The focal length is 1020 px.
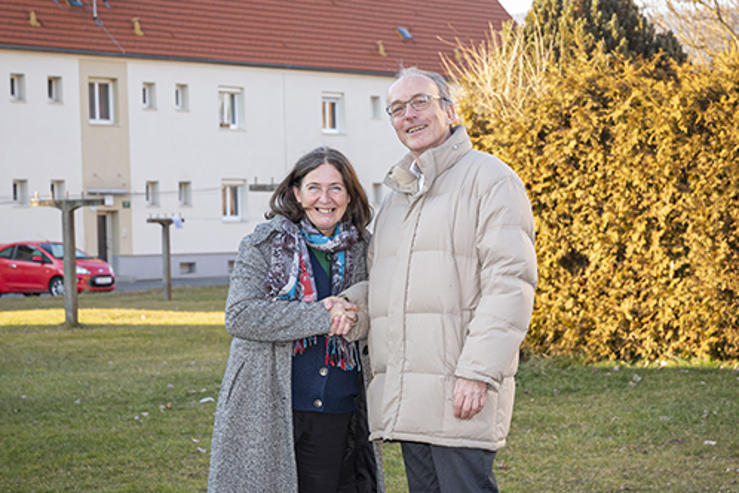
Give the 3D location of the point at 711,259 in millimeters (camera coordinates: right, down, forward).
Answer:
(3321, 123, 9999)

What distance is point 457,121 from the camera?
13.7ft

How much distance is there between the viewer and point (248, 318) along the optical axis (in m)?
3.92

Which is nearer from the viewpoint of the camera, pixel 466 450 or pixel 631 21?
pixel 466 450

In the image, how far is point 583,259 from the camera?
437 inches

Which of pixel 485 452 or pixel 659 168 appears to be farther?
pixel 659 168

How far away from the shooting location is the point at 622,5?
21.8m

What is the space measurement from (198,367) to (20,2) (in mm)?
26797

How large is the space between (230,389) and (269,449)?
28cm

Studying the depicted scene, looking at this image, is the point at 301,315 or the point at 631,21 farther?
the point at 631,21

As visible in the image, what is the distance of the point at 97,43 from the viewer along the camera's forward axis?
35.4 metres

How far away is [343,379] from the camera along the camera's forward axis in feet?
13.3

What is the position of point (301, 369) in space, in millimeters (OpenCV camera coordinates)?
(-268, 486, 4038)

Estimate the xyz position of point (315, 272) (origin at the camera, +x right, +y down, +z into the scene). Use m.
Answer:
(-0.22, 0.11, 4.12)

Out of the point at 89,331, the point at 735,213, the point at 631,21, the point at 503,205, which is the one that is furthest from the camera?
the point at 631,21

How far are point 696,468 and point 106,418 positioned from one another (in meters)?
4.99

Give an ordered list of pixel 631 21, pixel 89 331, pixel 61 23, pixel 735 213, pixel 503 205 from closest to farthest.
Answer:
pixel 503 205 < pixel 735 213 < pixel 89 331 < pixel 631 21 < pixel 61 23

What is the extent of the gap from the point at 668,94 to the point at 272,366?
290 inches

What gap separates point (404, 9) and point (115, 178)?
50.4 ft

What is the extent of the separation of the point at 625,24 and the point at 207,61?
1943 centimetres

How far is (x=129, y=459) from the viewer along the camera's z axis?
735 cm

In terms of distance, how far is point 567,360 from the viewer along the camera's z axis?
436 inches

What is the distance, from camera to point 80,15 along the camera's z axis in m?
35.8
